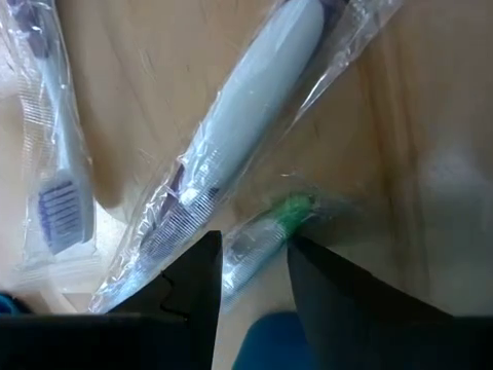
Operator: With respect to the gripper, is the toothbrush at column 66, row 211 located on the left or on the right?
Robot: left
